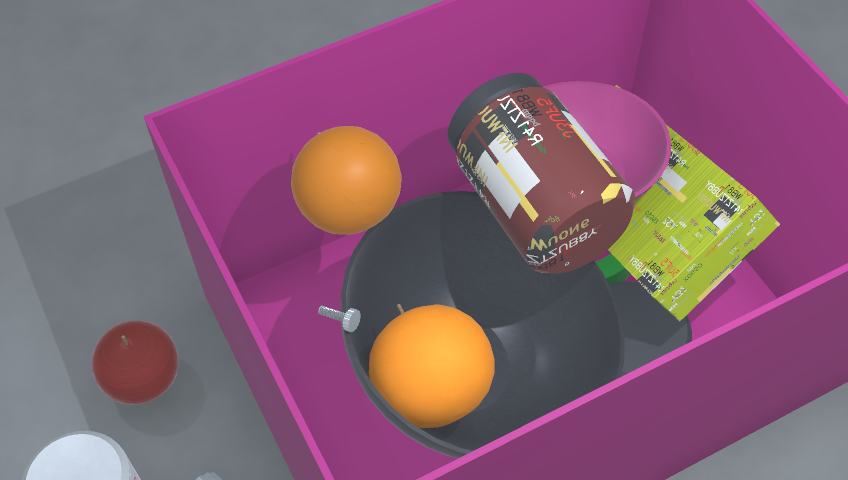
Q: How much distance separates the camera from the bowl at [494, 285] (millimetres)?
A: Estimated at 821 millimeters.
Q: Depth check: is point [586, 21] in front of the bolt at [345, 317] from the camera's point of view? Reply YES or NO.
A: NO
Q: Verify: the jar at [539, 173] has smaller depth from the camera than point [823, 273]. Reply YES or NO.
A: YES
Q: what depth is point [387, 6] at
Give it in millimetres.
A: I'd estimate 1070 millimeters.
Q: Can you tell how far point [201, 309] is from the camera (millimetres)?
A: Approximately 889 millimeters.
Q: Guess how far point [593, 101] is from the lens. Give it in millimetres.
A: Roughly 842 millimeters.
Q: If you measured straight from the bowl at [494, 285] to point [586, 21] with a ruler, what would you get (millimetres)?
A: About 215 millimeters, straight-line.
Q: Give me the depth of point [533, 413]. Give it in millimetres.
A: Looks like 776 millimeters.
